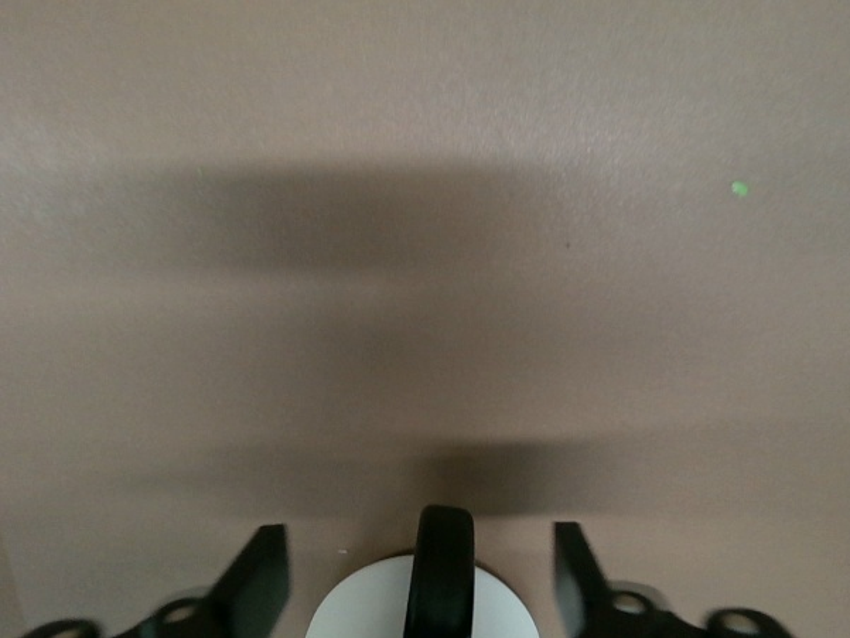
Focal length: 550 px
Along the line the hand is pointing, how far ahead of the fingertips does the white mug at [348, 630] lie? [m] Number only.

0.01

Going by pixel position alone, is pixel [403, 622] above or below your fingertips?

below

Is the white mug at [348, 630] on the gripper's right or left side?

left

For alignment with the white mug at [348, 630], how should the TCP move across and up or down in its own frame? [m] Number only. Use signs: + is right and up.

[-0.02, -0.04]

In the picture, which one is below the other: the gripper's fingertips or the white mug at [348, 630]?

the white mug at [348, 630]

